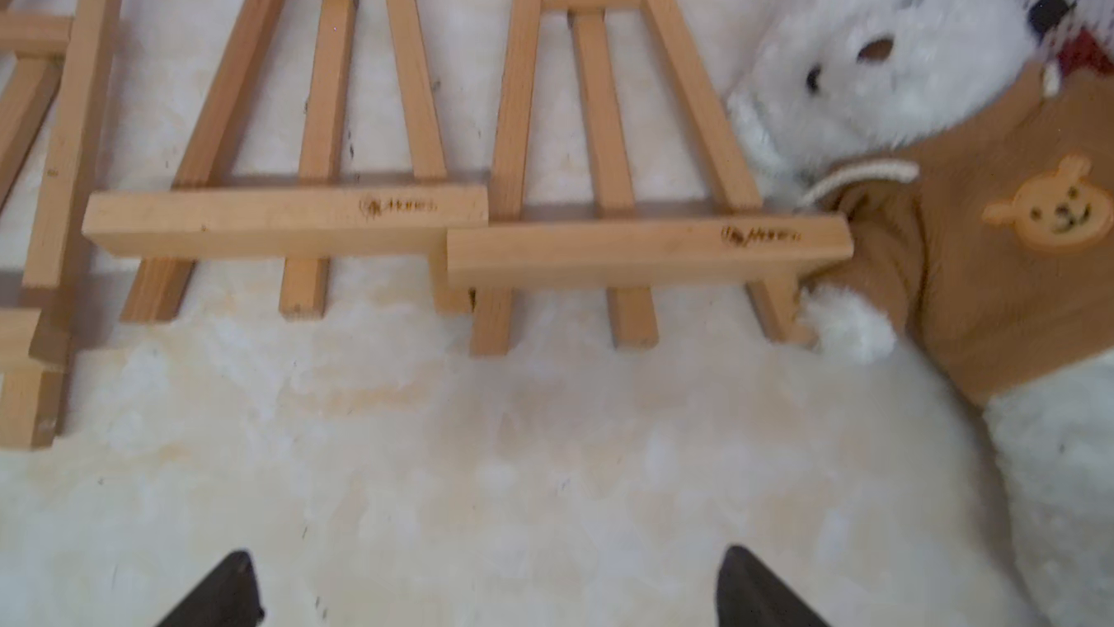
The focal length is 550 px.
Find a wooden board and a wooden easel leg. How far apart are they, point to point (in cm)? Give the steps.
Wooden board: at (669, 250), depth ≈ 26.2 cm
Wooden easel leg: at (153, 302), depth ≈ 27.6 cm
Gap in the image plane ≈ 25.4 cm
Depth gap = 27.6 - 26.2 = 1.4 cm
Total distance = √(gap in the image plane² + depth gap²) = √(25.4² + 1.4²) = 25.4 cm
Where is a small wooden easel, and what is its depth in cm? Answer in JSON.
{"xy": [307, 223], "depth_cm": 26.2}
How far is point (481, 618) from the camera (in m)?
0.238
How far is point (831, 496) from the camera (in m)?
0.261
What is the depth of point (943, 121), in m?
0.250
